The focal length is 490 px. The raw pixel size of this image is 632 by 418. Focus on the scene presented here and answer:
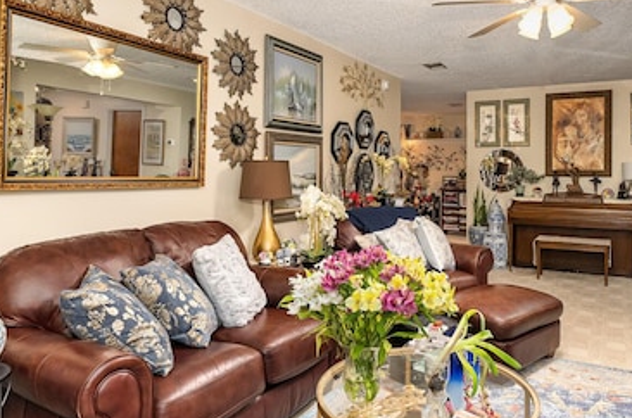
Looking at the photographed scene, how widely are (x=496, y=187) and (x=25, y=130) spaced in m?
5.73

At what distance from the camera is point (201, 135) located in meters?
3.27

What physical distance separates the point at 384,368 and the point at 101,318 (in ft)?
3.68

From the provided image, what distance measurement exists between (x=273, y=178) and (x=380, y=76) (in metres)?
2.63

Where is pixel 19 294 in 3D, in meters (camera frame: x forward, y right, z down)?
(2.15, -1.20, 0.34)

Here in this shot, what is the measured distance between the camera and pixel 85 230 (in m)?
2.73

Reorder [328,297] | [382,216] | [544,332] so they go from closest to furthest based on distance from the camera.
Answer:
1. [328,297]
2. [544,332]
3. [382,216]

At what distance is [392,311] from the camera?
62.0 inches

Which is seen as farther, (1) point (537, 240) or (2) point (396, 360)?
(1) point (537, 240)

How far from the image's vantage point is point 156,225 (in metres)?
2.95

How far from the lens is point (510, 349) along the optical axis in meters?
2.92

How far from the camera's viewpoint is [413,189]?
9145 mm

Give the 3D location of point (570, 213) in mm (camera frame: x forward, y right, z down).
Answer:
(5668, 3117, 49)

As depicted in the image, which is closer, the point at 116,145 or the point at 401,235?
the point at 116,145

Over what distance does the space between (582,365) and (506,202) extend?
3.70 m

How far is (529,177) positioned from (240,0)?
15.1ft

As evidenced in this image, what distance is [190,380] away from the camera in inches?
78.0

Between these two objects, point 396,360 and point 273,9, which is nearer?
point 396,360

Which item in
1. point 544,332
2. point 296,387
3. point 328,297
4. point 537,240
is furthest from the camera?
point 537,240

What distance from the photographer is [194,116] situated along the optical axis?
323 centimetres

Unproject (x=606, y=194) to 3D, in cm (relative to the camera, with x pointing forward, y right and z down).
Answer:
(576, 365, -18)

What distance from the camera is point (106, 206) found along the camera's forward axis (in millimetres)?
2835

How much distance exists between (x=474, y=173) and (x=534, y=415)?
18.1 ft
